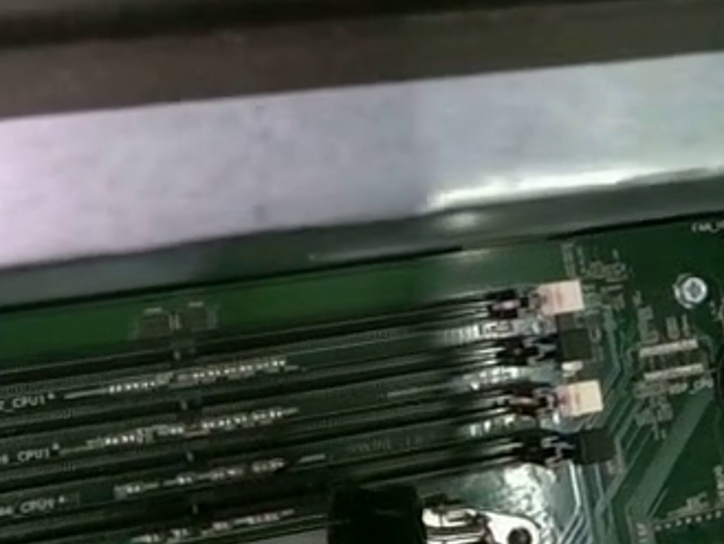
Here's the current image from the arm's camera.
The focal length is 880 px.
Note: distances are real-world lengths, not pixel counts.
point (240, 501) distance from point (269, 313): 3.9 centimeters
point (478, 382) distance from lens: 19.5 centimeters
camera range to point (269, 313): 18.8 centimeters
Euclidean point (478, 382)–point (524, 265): 2.9 centimeters
